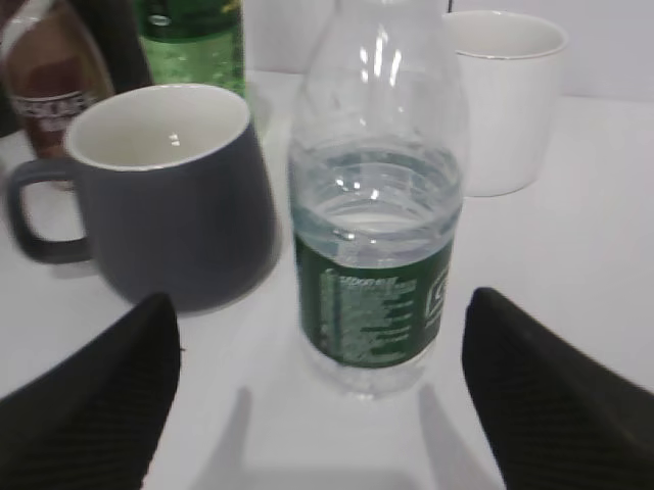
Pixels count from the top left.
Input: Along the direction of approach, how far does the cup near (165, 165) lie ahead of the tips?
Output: 0.085 meters
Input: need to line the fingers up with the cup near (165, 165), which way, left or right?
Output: left
